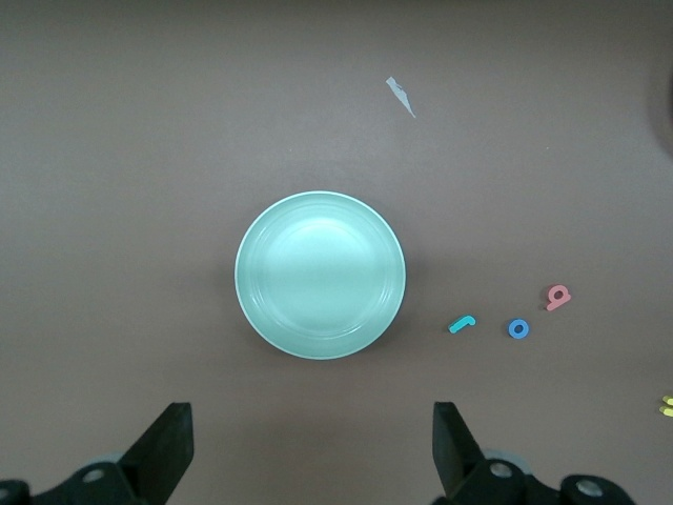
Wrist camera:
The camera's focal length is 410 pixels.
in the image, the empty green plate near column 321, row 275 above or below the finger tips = above
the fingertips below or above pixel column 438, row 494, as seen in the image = above
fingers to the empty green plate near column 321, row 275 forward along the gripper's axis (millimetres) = 333
